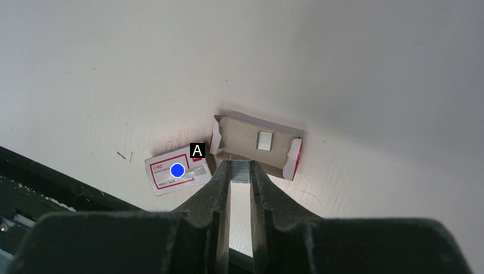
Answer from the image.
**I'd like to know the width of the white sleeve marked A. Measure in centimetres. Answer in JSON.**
{"result_cm": 3.6}

